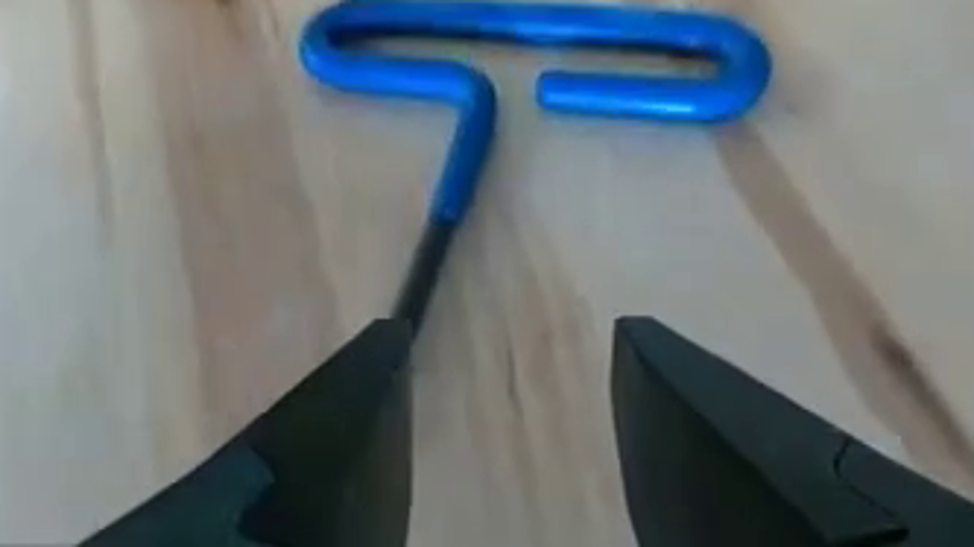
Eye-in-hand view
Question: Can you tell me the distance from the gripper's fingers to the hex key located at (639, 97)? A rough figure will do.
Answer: Something like 9 cm.

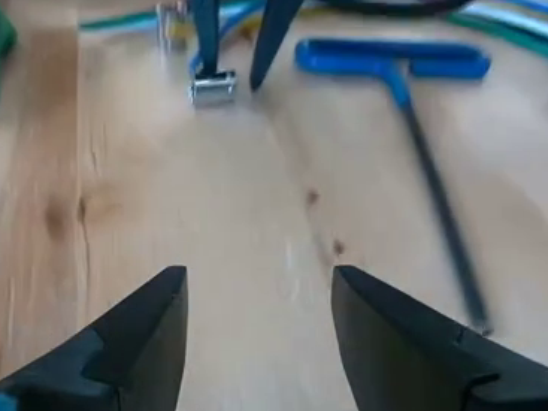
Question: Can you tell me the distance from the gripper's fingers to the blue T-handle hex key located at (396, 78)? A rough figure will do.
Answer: Something like 18 cm.

